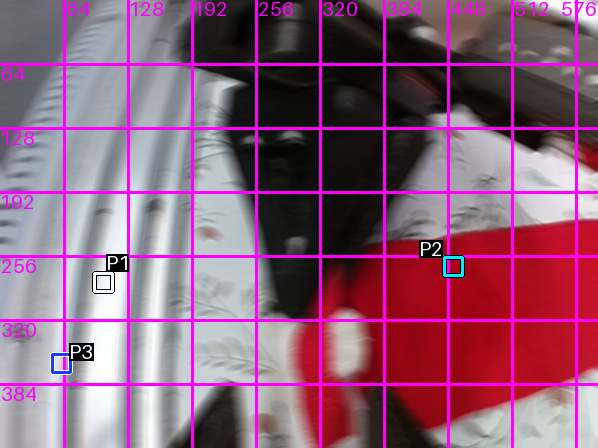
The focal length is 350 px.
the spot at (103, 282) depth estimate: 143 mm
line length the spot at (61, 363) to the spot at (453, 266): 182 mm
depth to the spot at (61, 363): 122 mm
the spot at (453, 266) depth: 147 mm
